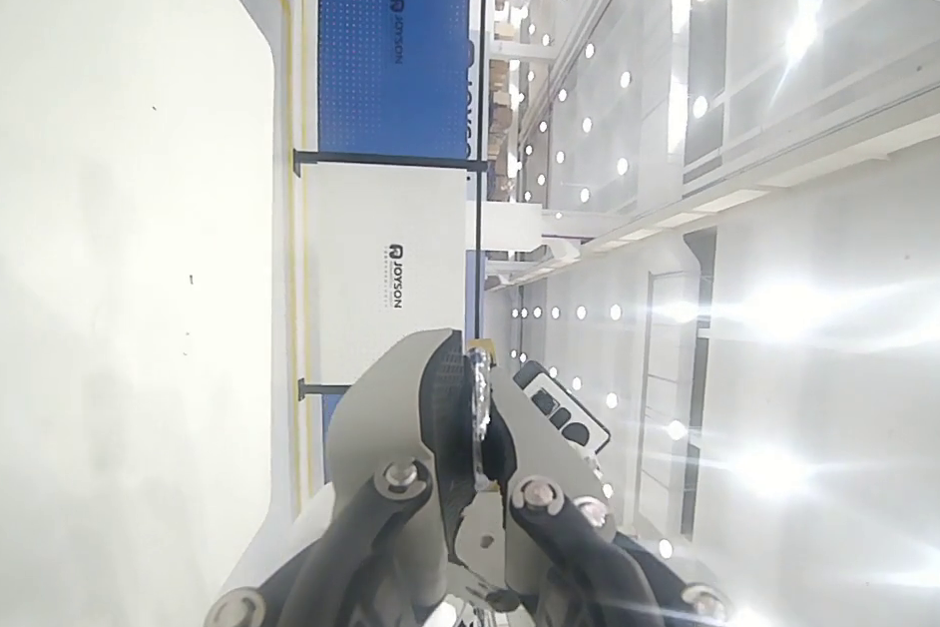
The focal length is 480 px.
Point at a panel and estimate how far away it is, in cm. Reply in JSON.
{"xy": [384, 32], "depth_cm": 282.3}
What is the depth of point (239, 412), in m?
0.532
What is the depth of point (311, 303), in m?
3.054
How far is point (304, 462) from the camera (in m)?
3.230
